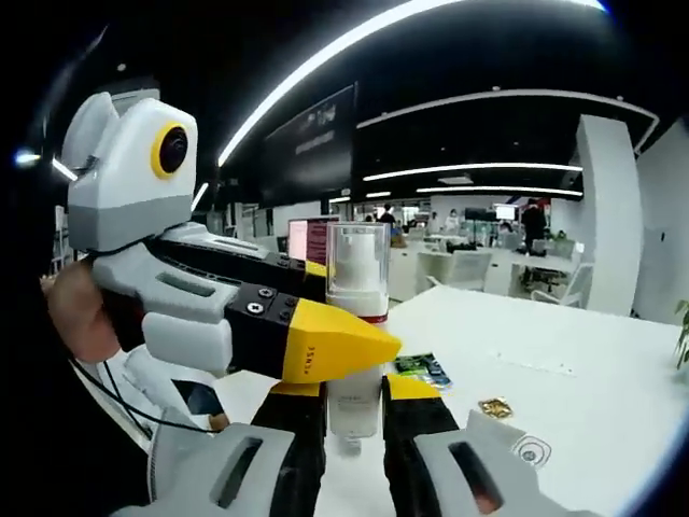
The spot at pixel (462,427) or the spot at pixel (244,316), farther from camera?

The farther one is the spot at pixel (462,427).

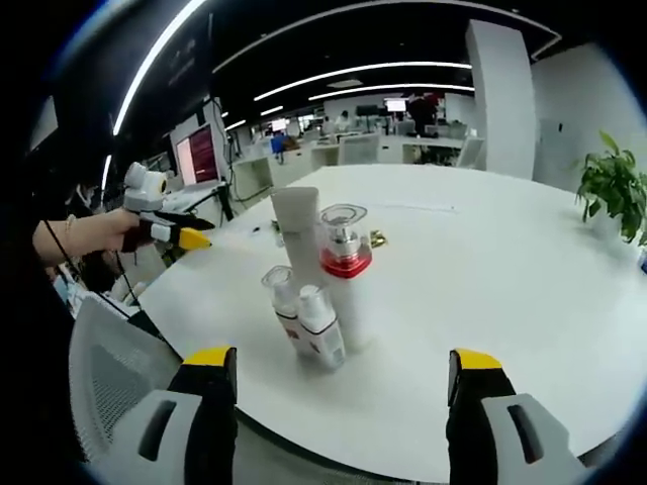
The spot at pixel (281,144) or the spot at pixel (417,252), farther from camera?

The farther one is the spot at pixel (281,144).

